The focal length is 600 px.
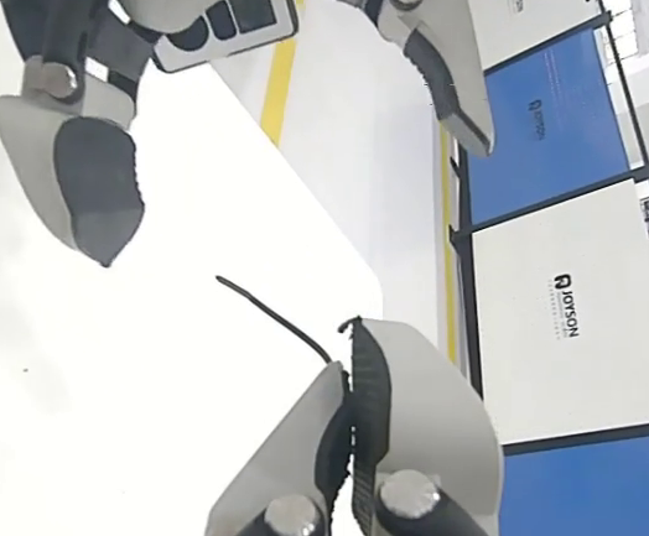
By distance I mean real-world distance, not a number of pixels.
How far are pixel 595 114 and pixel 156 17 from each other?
11.162ft

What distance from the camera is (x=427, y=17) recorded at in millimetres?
163

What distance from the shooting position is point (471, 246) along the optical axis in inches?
122.49

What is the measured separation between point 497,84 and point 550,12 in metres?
0.56

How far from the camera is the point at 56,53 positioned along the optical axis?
0.518 ft

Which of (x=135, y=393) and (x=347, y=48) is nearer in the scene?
(x=135, y=393)

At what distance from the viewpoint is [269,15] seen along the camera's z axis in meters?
0.26

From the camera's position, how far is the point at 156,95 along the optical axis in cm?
47.0

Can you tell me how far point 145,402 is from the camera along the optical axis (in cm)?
36.0

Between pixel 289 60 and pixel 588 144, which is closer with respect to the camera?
pixel 289 60

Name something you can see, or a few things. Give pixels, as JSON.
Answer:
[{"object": "zip tie", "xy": [274, 313]}]

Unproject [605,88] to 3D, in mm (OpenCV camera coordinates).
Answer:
(1559, -940, 3189)

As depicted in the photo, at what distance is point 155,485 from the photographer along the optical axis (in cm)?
34.2

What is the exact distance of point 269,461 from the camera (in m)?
0.10

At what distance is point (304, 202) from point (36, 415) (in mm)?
383

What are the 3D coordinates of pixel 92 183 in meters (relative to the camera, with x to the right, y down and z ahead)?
(-0.063, -0.021, 0.166)

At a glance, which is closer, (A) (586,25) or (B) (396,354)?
(B) (396,354)

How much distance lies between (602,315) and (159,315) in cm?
249.3
